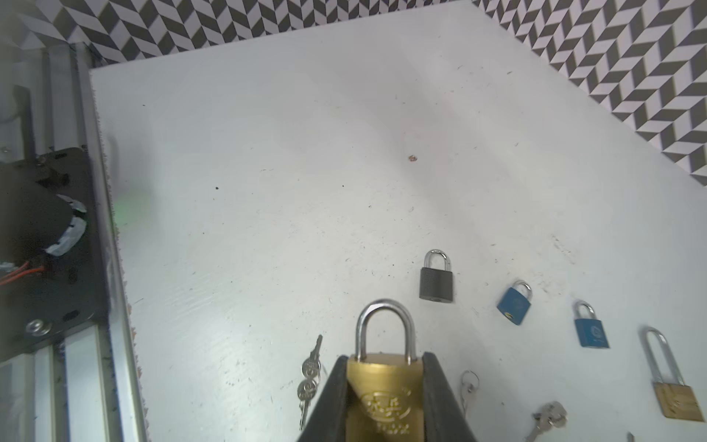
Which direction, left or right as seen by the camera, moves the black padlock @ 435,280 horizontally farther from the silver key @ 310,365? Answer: right
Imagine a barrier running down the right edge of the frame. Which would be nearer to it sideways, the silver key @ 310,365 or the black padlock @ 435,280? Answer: the black padlock
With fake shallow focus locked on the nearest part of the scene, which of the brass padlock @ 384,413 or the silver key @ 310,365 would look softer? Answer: the silver key
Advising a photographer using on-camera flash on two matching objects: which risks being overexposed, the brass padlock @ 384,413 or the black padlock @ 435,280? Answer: the brass padlock
